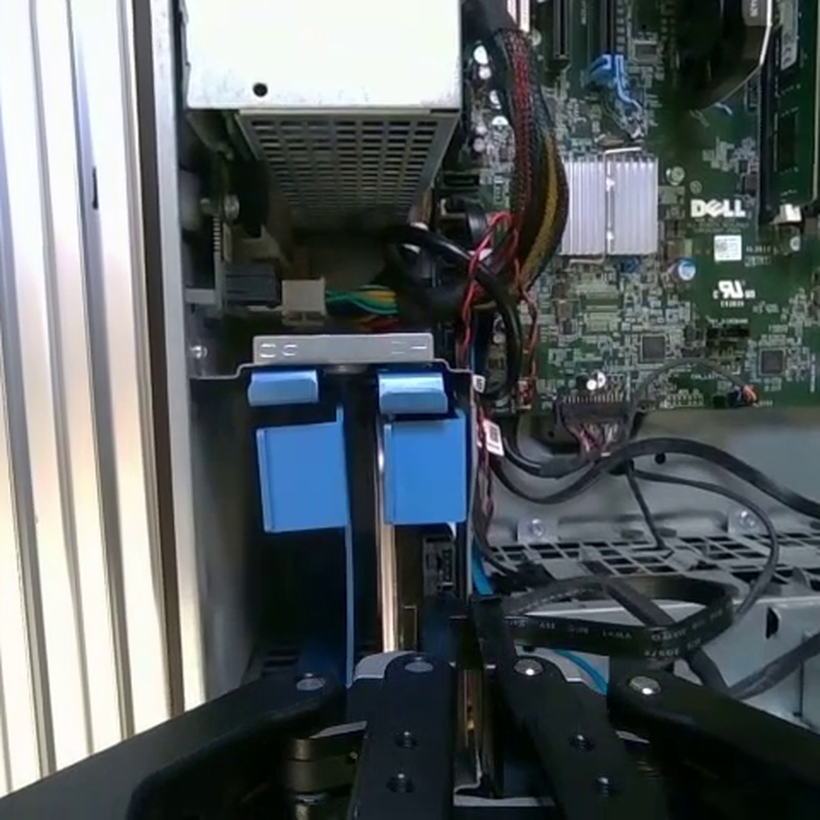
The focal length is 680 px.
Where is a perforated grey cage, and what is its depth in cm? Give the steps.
Position in the image: (342, 89)
Edges: (231, 113), (458, 113)
Span in the image = 458 − 231 = 227 px
True span ≈ 5.2 cm
Depth = focal length × true span ÷ span in the image = 680 × 5.2 ÷ 227 = 15.6 cm
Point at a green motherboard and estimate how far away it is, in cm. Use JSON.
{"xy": [808, 311], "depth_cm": 31.9}
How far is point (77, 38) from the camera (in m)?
0.297
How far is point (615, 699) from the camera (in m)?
0.098
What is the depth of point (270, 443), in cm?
16.5
